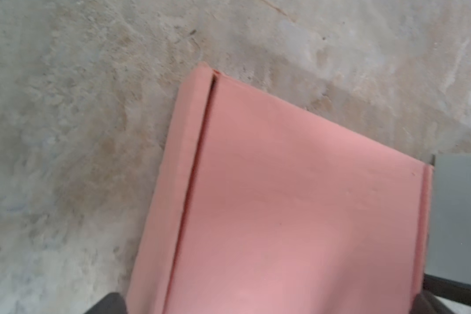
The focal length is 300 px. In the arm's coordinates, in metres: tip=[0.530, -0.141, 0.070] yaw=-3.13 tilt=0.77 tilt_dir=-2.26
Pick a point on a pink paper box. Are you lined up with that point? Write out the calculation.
Pink paper box: pixel (277, 272)
Going straight down, the gripper lands at: (232, 285)
Offset right in the image: about 0.021 m
Offset up in the image: about 0.001 m
Image right, in the arm's axes = (cos(yaw), sin(yaw)) = (cos(-3.13), sin(-3.13)) = (-1.000, -0.012)
Image up, in the arm's axes = (-sin(yaw), cos(yaw)) = (0.012, -1.000)
Move = offset right * image right + offset up * image up = 0.021 * (-1.000, -0.012) + 0.001 * (0.012, -1.000) = (-0.021, -0.001) m
Target = tip + move = (0.530, -0.141) + (-0.021, -0.001) = (0.509, -0.142) m
Distance to move = sqrt((-0.021)^2 + (-0.001)^2) = 0.021 m
Lined up (within 0.02 m)? 0.021 >= 0.02, so no
